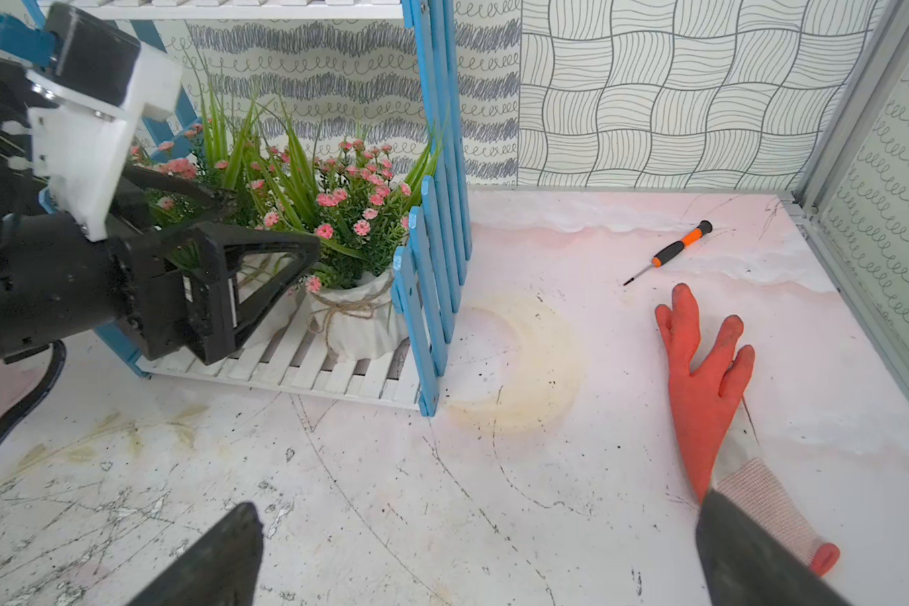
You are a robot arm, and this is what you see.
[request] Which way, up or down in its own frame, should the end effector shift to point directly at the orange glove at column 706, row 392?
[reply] Down
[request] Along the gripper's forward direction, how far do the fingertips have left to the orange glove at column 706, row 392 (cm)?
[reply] 22.2 centimetres
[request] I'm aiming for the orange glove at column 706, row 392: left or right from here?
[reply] Right
